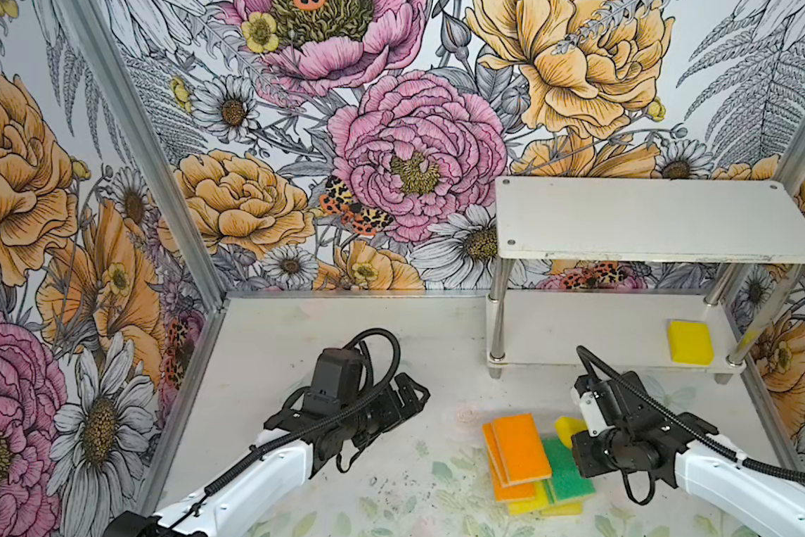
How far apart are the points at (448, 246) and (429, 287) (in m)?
0.13
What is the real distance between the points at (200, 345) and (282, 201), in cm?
38.9
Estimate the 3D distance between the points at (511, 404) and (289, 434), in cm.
54.8
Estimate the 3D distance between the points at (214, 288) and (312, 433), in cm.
77.3
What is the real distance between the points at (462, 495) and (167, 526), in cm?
55.3
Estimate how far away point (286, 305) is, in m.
1.25
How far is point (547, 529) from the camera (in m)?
0.89
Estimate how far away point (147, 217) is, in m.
1.01
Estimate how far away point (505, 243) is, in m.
0.83
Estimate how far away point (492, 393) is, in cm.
107.3
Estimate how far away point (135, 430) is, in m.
0.96
